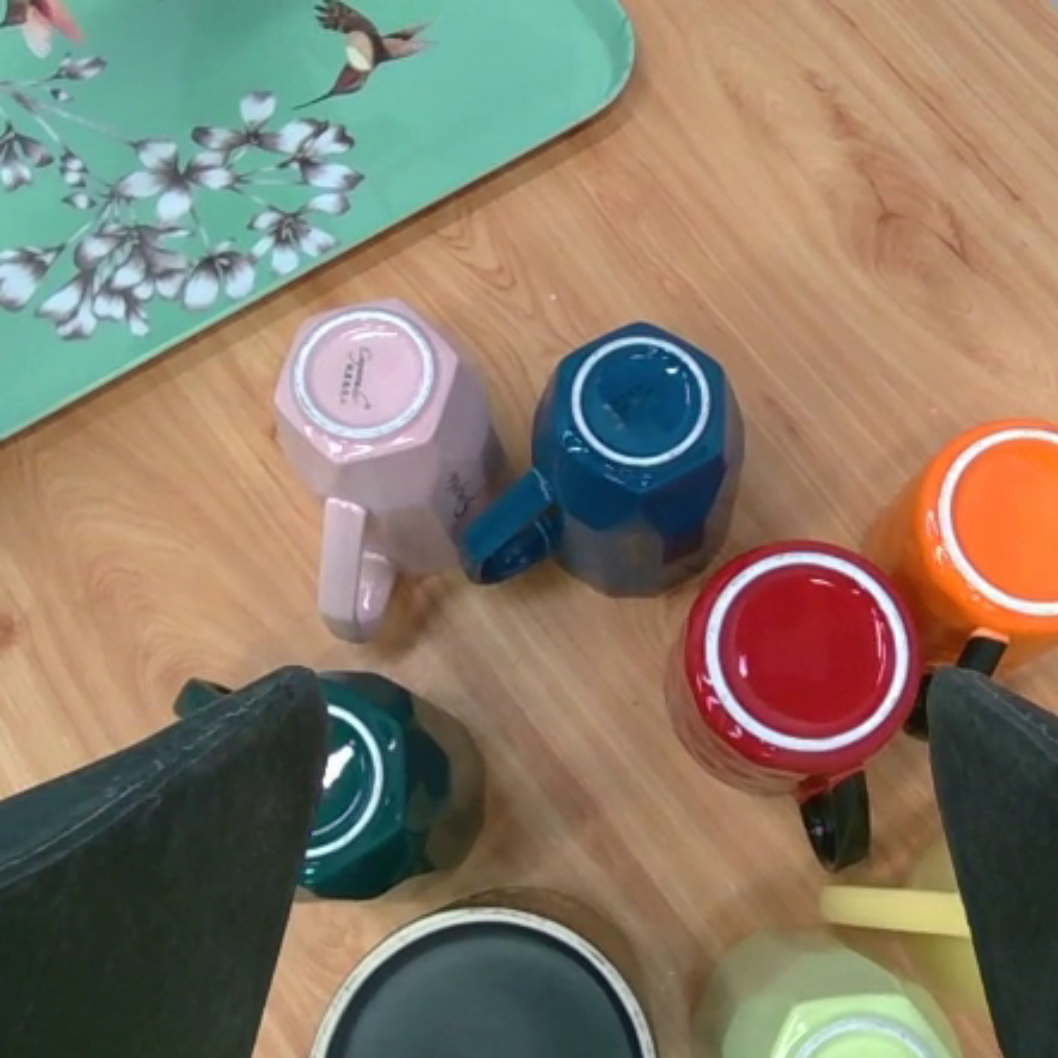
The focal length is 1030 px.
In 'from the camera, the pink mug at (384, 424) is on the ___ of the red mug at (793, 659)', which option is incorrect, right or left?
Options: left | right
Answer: right
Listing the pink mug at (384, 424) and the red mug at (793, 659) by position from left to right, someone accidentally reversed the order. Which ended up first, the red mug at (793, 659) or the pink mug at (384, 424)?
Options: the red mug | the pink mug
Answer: the red mug
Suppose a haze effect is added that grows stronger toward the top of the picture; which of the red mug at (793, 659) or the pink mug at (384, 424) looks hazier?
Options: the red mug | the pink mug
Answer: the pink mug
